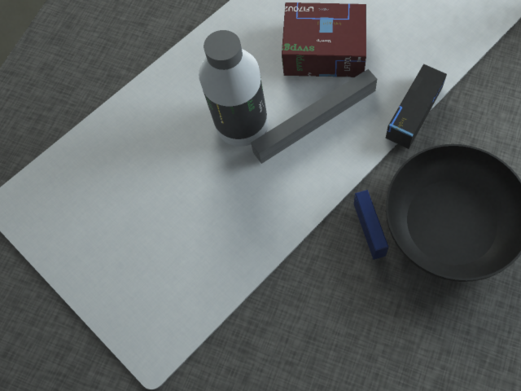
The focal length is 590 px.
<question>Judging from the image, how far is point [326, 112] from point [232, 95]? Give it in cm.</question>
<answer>11 centimeters.</answer>
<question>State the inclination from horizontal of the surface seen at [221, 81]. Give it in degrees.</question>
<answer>62°.</answer>
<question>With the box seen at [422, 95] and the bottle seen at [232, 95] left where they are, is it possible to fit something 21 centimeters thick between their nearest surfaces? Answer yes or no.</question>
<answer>No.</answer>
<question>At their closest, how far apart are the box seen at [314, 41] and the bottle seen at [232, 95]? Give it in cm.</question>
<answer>4 centimeters.</answer>
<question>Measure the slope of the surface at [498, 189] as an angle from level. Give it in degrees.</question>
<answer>46°.</answer>
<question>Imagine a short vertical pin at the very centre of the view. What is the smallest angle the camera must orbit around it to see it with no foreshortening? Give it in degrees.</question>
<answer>66°.</answer>
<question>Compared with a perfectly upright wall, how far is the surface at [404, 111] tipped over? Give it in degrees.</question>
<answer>90°.</answer>
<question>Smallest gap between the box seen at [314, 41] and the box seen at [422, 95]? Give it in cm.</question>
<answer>5 centimeters.</answer>
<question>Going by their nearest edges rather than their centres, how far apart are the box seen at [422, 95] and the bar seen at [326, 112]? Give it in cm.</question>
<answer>3 centimeters.</answer>
